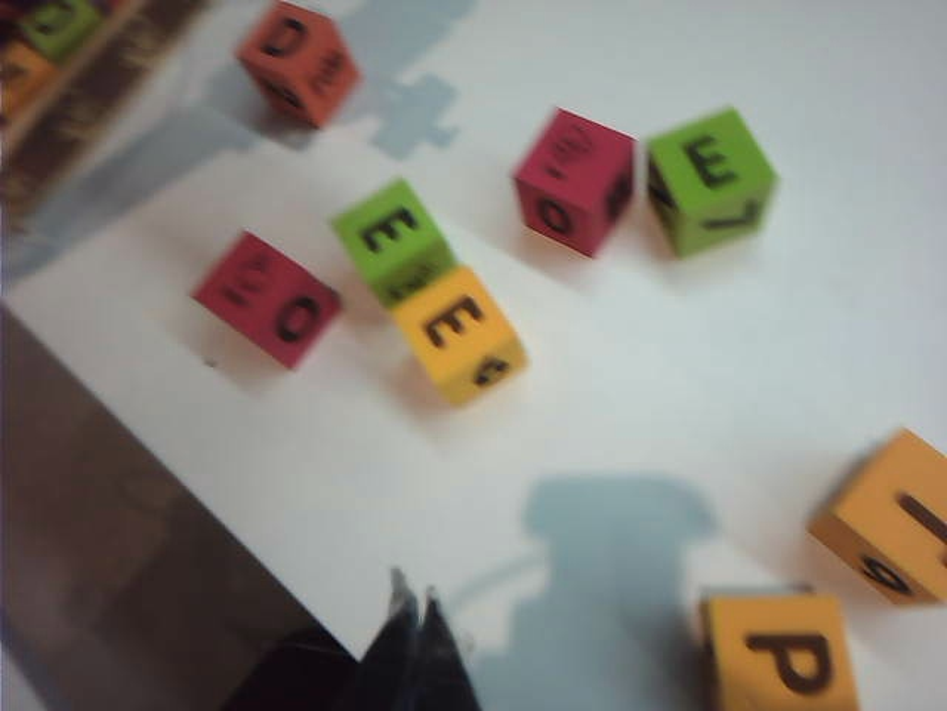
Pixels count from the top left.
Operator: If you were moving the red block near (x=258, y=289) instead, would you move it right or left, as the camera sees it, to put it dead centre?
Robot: right
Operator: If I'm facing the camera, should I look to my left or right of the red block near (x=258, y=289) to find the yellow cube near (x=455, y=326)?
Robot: left
